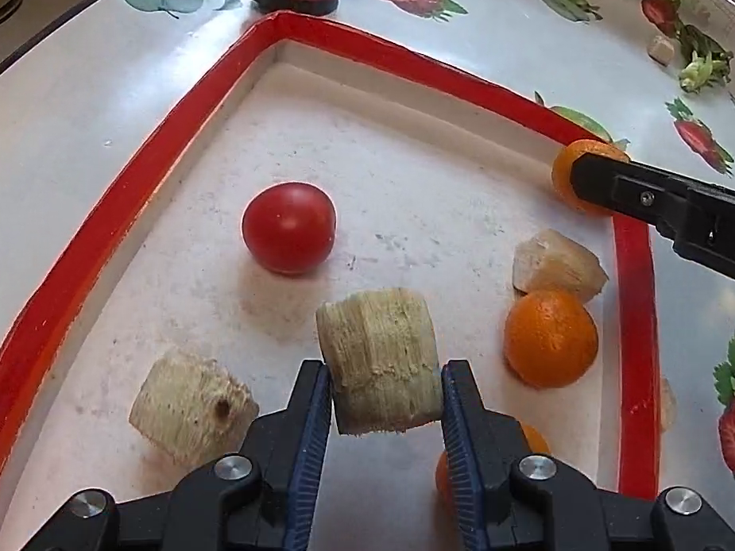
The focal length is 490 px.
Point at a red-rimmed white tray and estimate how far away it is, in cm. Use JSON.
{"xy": [431, 159], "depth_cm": 23.1}
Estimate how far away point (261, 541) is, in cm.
6.2
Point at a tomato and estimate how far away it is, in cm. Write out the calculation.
Location: (290, 220)
Endpoints: (241, 228), (335, 228)
Apparent size = 335 - 241 = 94 px
Real size ~ 3.2 cm
Depth = focal length * real size / apparent size = 490 * 3.2 / 94 = 16.7 cm
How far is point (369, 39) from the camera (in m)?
0.226
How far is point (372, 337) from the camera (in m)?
0.111
